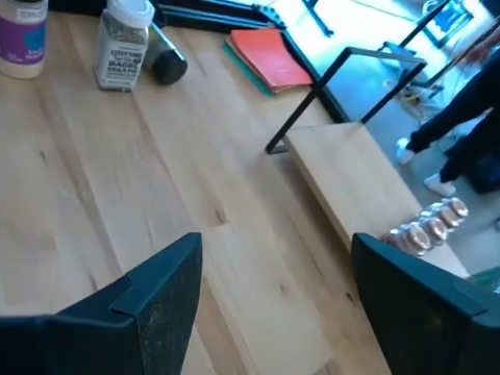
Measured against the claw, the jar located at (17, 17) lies left.
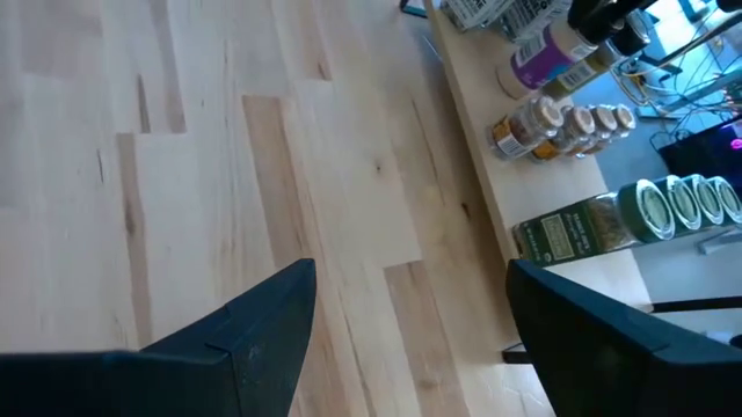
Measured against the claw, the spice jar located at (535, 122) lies right.
